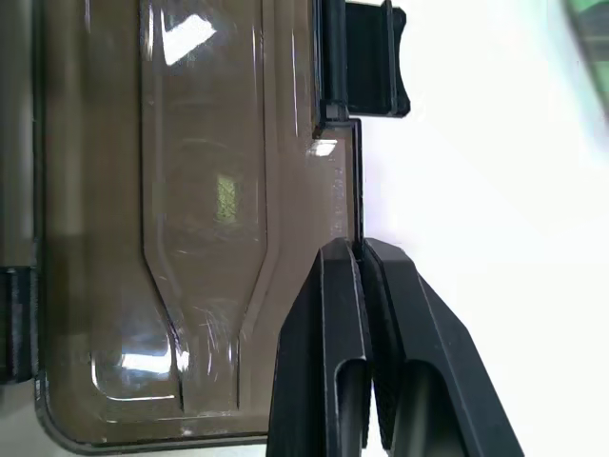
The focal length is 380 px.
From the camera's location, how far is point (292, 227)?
0.119 m

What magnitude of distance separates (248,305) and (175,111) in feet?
0.207

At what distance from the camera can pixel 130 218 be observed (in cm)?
11.0

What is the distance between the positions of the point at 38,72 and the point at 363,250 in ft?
0.334

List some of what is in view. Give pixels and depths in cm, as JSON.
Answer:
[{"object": "latch", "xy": [366, 57], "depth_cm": 10.5}]

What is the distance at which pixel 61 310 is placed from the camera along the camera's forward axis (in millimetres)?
104

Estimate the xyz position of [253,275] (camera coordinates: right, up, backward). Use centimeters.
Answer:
(-1.4, -1.5, -11.7)

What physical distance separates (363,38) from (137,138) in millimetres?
71

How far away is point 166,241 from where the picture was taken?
0.111m

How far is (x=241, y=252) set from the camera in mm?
116

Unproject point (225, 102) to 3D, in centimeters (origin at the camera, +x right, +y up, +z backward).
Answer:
(-2.3, 3.9, -11.7)

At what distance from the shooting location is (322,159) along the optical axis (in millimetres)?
120

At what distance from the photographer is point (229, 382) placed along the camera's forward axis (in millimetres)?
115

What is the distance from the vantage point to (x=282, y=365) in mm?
61

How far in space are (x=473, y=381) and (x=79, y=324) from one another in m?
0.101

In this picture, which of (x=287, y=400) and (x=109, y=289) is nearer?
(x=287, y=400)
